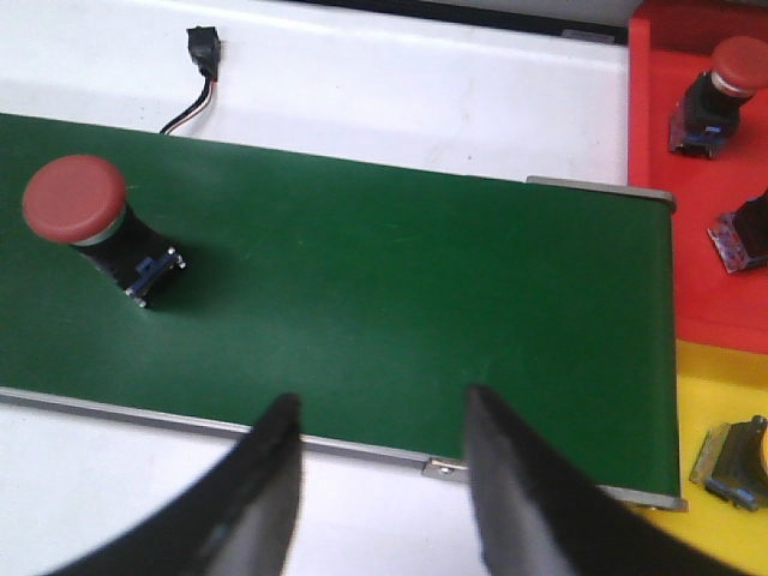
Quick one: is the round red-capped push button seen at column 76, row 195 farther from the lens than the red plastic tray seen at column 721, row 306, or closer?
closer
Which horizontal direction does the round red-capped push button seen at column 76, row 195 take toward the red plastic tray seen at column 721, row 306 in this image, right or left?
right
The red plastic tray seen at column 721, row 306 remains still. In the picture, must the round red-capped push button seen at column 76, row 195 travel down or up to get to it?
down
